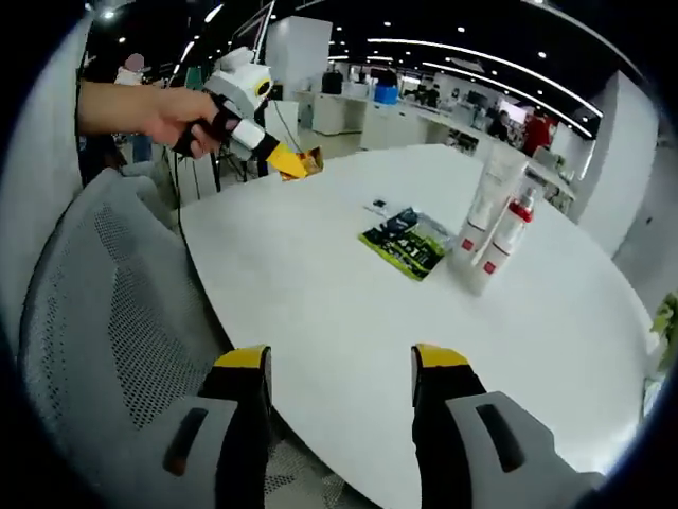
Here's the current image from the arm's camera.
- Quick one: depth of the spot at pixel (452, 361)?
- 81mm.
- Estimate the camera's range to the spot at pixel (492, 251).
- 229mm.
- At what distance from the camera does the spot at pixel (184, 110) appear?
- 164mm.
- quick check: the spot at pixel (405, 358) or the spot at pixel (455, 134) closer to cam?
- The spot at pixel (405, 358).
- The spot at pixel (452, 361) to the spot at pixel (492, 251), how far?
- 205mm.
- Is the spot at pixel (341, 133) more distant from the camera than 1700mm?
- Yes.
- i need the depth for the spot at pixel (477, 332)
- 225mm.
